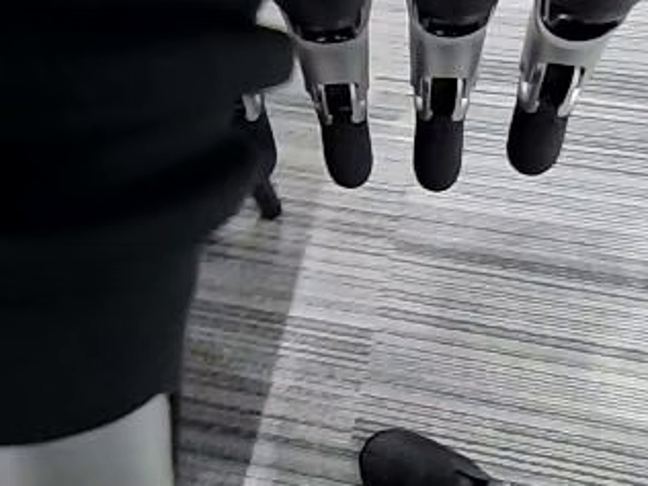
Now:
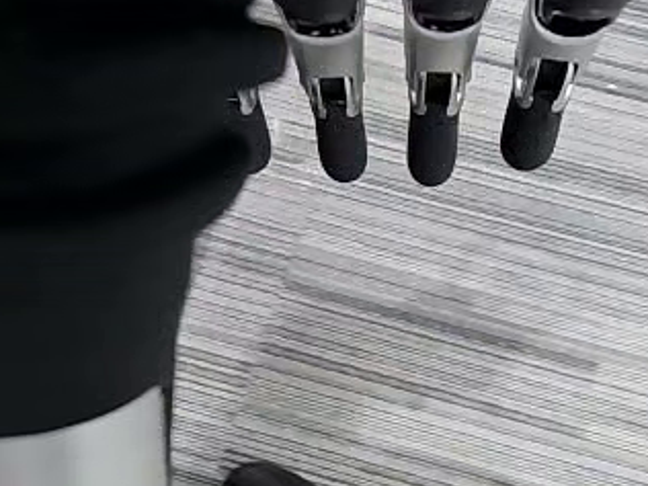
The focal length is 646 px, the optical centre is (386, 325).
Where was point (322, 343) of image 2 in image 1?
[442, 302]
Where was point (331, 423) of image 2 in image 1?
[461, 384]
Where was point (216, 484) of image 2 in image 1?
[351, 455]
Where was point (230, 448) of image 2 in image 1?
[360, 417]
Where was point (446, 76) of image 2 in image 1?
on the gripper
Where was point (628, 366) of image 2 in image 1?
out of view
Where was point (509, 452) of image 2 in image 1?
out of view
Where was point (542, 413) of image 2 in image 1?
out of view
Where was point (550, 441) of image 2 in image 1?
out of view
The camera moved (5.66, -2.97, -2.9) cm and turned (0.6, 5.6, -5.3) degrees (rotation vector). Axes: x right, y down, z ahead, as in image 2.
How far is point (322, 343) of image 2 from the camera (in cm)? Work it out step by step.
Match in image 1: (442, 302)
Lens distortion: small
Corrected for the turn = (442, 302) rotated by (-0.6, -5.6, 5.3) degrees = (380, 311)
Shift in x = 380 - 322 = 58 px
Pixels from centre = 380 - 386 = -6 px
Depth = (focal length * move right - pixels from centre * move ahead) / shift = (646 * 5.66 - (-6) * (-2.9)) / 58 = (3656.36 - 17.4) / 58 = 3638.96 / 58 = 62.7 cm
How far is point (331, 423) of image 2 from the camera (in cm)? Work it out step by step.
Match in image 1: (461, 384)
Lens distortion: small
Corrected for the turn = (461, 384) rotated by (-0.6, -5.6, 5.3) degrees = (392, 394)
Shift in x = 392 - 331 = 61 px
Pixels from centre = 392 - 386 = 6 px
Depth = (focal length * move right - pixels from centre * move ahead) / shift = (646 * 5.66 - 6 * (-2.9)) / 61 = (3656.36 - (-17.4)) / 61 = 3673.76 / 61 = 60.2 cm
